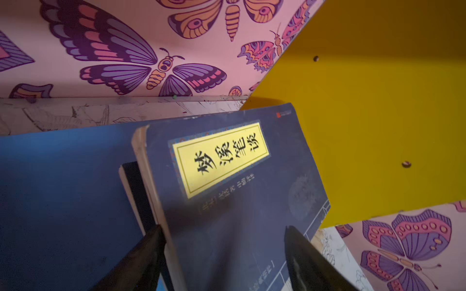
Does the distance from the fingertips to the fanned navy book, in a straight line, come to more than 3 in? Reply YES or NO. NO
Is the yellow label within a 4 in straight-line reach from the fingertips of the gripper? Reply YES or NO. YES
